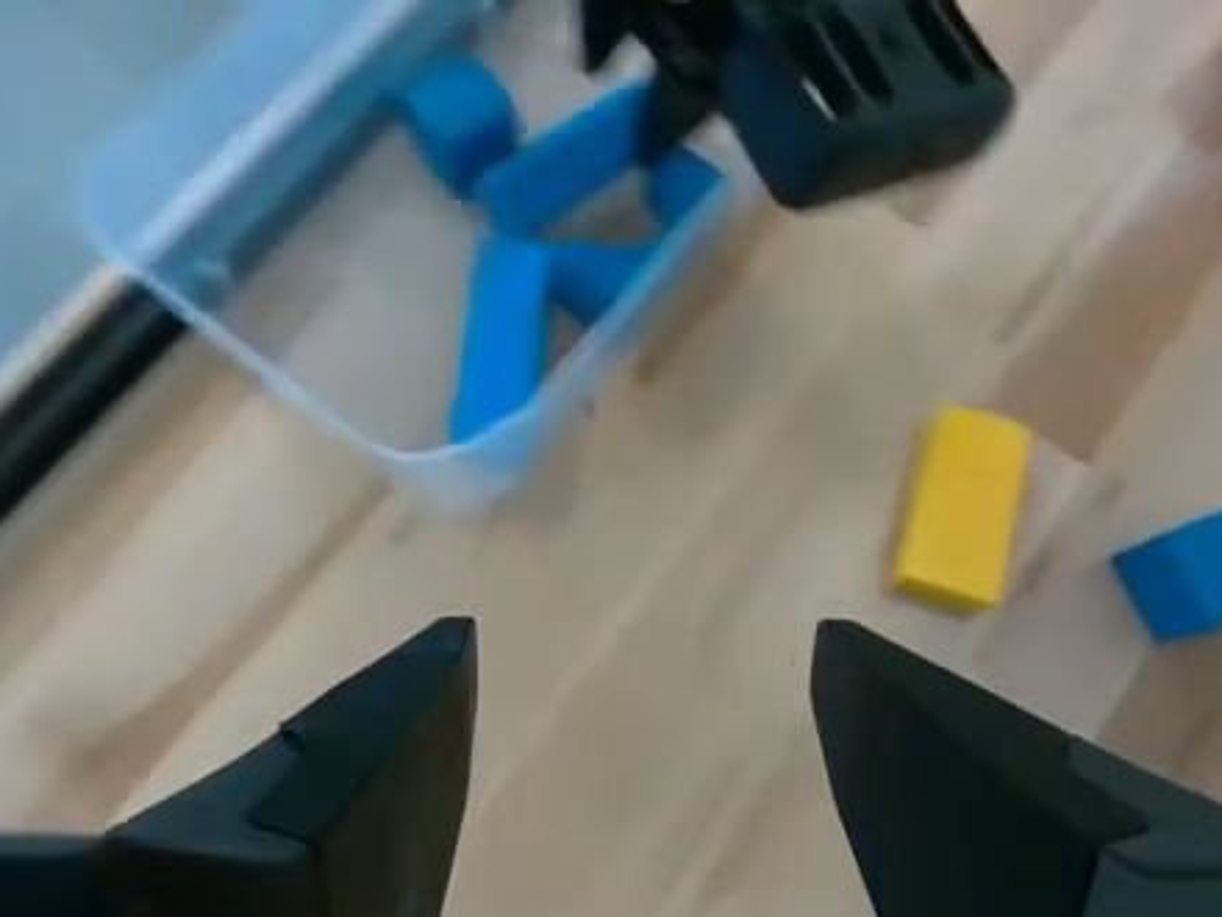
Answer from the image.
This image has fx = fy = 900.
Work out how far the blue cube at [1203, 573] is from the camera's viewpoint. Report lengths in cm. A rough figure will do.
Around 26 cm.
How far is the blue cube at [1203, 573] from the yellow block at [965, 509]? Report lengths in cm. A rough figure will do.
About 7 cm apart.
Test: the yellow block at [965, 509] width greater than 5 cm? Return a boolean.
False
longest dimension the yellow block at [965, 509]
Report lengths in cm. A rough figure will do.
I'd put the yellow block at [965, 509] at 6 cm.
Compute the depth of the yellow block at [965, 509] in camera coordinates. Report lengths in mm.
Around 280 mm.
